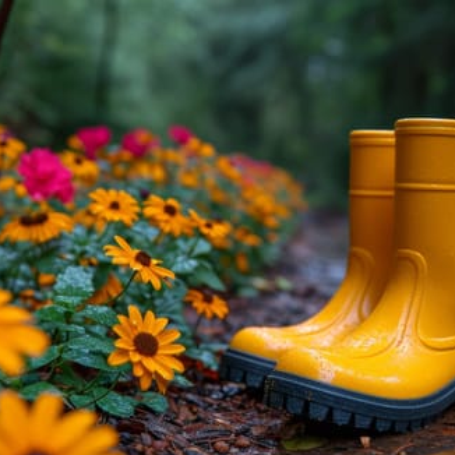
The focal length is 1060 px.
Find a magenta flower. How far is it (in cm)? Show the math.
Pixel: (45, 176)
Edge pixels: (23, 154), (70, 200)
Apparent size = √((70 - 23)² + (200 - 154)²) = 66 px
Physical size ≈ 7.2 cm
Depth = focal length × physical size / apparent size = 1060 × 7.2 / 66 = 115.6 cm
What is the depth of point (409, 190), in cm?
108.2
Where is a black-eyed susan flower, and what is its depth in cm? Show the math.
Pixel: (147, 346)
Edge pixels: (120, 314), (172, 378)
Apparent size = √((172 - 120)² + (378 - 314)²) = 82 px
Physical size ≈ 7.1 cm
Depth = focal length × physical size / apparent size = 1060 × 7.1 / 82 = 91.8 cm
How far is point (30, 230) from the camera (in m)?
1.110
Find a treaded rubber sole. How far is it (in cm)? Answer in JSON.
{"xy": [378, 406], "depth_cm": 98.0}
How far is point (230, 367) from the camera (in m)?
1.122
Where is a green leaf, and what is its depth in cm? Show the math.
Pixel: (88, 359)
Edge pixels: (64, 352), (115, 369)
Apparent size = √((115 - 64)² + (369 - 352)²) = 54 px
Physical size ≈ 4.7 cm
Depth = focal length × physical size / apparent size = 1060 × 4.7 / 54 = 92.3 cm
